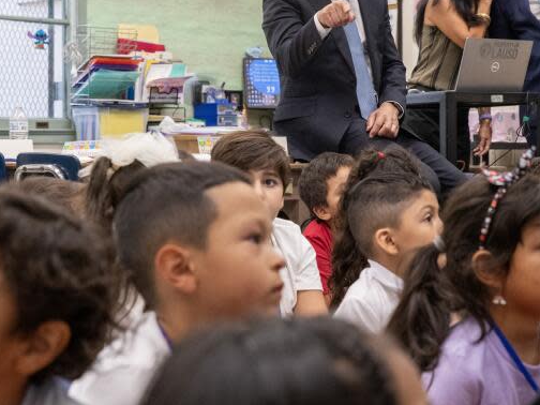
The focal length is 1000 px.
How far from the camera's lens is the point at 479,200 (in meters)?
1.72

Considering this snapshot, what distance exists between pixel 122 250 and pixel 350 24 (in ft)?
7.42

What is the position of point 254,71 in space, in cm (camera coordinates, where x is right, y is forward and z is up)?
(-11, 693, 91)

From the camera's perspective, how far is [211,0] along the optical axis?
6991mm

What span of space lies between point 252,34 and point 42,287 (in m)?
6.25

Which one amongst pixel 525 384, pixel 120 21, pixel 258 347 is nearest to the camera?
pixel 258 347

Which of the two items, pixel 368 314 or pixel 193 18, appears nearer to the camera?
pixel 368 314

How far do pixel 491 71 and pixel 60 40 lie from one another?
3.40m

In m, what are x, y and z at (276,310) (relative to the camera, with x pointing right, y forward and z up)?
(0.01, 1.60, -0.17)

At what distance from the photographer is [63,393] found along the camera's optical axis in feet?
3.73

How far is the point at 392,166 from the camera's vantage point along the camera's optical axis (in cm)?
261

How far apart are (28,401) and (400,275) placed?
4.25 ft

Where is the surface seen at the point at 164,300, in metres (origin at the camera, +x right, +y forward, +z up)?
(-0.15, 1.45, -0.14)

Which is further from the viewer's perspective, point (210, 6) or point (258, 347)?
point (210, 6)

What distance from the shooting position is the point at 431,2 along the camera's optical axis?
13.7ft

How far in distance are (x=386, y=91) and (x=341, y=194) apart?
39.7 inches

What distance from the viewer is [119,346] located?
4.56 ft

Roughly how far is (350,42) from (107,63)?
264cm

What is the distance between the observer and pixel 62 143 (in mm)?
6396

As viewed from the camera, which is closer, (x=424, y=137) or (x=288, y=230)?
(x=288, y=230)

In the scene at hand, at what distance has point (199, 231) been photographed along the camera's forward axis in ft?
4.71

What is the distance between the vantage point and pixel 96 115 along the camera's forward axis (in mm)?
6068

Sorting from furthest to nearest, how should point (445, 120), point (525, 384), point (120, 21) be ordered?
point (120, 21)
point (445, 120)
point (525, 384)
